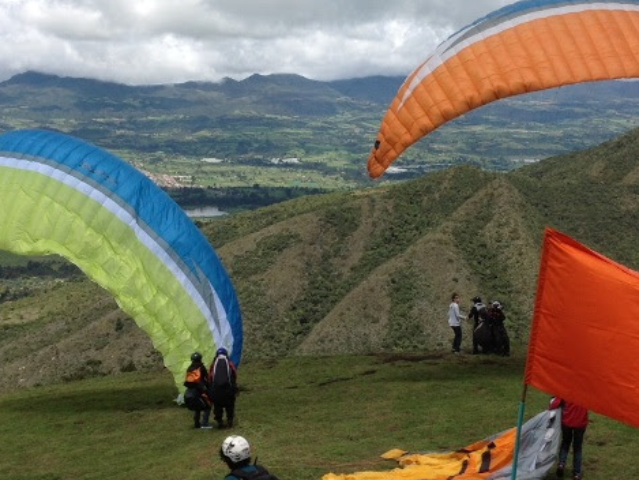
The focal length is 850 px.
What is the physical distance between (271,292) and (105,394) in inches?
1415

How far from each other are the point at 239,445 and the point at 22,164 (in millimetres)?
12291

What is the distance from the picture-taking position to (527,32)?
14330 millimetres

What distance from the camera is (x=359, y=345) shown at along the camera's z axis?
157 feet

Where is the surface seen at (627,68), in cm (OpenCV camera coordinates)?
(487, -271, 1325)

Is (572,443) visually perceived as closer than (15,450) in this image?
Yes

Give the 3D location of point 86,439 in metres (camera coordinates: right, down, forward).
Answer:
(-4.29, 3.68, 15.76)

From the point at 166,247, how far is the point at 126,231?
2.72 ft

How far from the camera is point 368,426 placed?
577 inches

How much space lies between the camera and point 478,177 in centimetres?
6467

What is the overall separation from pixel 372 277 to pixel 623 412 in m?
47.9

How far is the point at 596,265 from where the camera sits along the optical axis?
7049mm

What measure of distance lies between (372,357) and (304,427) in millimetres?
6760

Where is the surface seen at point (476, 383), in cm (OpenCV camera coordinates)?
(321, 295, 1719)

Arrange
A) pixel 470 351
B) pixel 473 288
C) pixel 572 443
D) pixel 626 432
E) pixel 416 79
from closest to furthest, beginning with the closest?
pixel 572 443, pixel 626 432, pixel 416 79, pixel 470 351, pixel 473 288

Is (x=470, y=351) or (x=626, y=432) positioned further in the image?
(x=470, y=351)

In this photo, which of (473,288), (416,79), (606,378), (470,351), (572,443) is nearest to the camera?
(606,378)

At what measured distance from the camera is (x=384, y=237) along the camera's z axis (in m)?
61.2

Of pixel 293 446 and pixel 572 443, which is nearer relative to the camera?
pixel 572 443

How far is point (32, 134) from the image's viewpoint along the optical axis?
17898 millimetres

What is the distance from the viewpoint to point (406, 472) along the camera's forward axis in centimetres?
1104

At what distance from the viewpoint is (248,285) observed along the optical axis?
55562 mm

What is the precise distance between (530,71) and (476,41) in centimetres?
130
